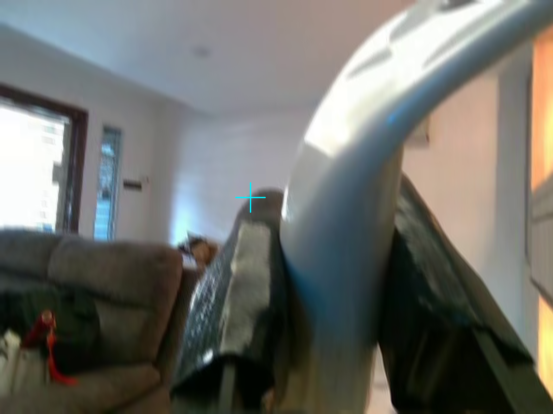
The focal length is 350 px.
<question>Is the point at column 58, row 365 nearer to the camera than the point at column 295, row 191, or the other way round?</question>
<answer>The point at column 295, row 191</answer>
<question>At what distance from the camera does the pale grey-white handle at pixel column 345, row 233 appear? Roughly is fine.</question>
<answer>About 6 centimetres</answer>
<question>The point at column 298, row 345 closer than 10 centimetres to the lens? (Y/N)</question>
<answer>Y</answer>
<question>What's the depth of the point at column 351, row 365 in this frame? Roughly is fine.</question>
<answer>About 7 centimetres</answer>
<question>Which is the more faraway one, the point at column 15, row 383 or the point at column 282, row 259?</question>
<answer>The point at column 15, row 383</answer>
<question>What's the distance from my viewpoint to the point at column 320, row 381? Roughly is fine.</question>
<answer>About 7 centimetres</answer>
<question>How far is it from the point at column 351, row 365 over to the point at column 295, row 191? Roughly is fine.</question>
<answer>About 4 centimetres</answer>
